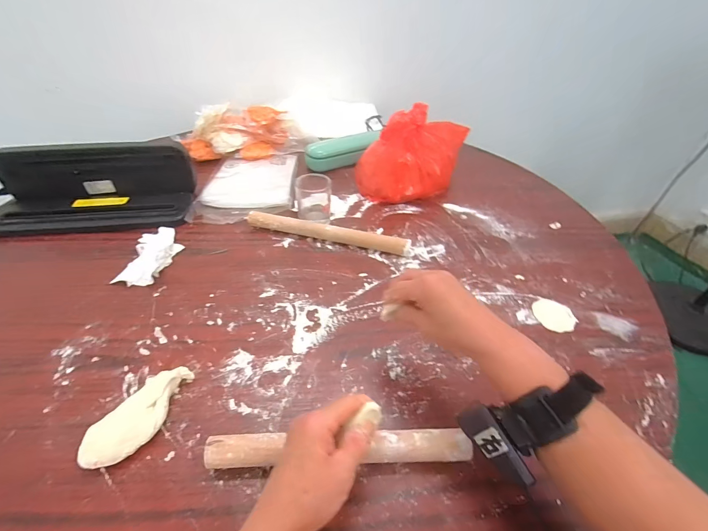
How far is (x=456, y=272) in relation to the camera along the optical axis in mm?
553

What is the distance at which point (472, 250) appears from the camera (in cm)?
59.7

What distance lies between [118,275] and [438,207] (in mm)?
591

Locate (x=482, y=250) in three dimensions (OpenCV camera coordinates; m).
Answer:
(0.229, -0.026, 0.598)

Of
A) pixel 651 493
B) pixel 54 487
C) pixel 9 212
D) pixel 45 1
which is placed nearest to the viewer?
pixel 651 493

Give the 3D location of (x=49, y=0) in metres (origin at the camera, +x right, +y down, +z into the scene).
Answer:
(-0.959, -0.831, 1.031)

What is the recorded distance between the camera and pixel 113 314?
44.8 centimetres

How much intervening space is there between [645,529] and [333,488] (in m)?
0.204

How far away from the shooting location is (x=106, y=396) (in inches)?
14.18

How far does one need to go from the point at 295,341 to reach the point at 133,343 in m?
0.207

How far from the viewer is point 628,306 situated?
0.515 m

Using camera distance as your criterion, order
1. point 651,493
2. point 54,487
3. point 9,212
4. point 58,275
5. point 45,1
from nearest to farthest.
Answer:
point 651,493 < point 54,487 < point 58,275 < point 9,212 < point 45,1

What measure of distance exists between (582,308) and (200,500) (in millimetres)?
552

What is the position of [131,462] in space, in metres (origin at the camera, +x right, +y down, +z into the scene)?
(-0.218, 0.193, 0.312)

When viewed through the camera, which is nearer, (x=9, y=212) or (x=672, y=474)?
(x=672, y=474)

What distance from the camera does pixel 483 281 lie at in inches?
21.15

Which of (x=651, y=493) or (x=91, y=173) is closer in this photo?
(x=651, y=493)

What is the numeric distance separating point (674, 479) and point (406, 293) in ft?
0.727

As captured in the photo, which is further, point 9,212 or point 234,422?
point 9,212

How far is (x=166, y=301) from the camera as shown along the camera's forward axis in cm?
47.1

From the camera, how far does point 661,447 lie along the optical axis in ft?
1.177

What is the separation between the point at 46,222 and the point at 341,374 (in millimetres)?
621

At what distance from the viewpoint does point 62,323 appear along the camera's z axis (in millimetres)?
430
